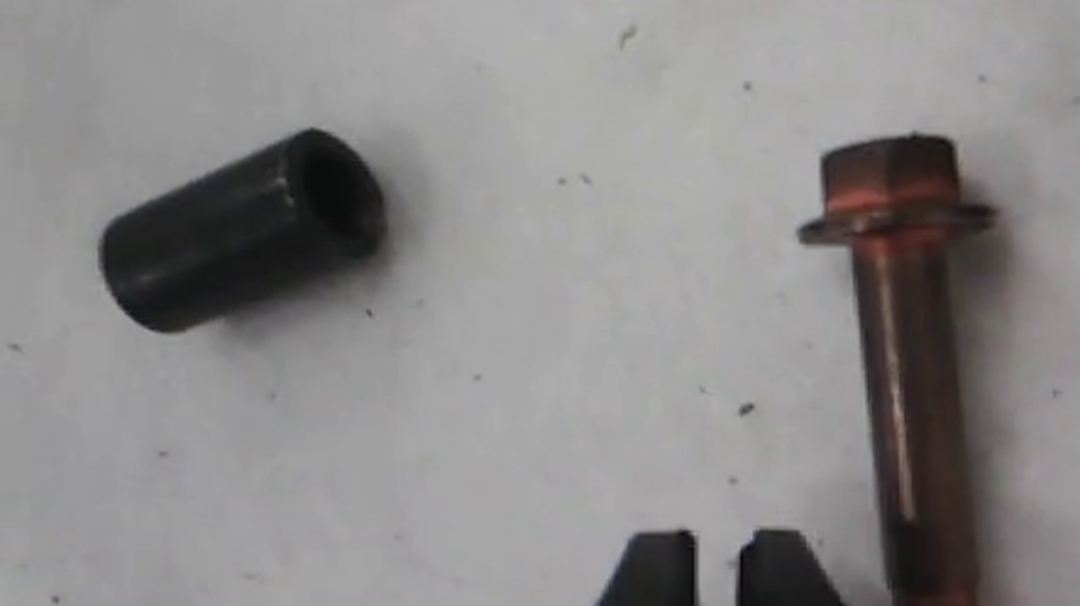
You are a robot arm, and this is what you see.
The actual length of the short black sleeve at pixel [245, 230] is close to 4cm.
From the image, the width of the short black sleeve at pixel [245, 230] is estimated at 2cm.
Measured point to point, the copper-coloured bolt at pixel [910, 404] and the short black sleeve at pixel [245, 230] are 9cm apart.
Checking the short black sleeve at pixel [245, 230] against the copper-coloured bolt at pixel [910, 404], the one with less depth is the copper-coloured bolt.
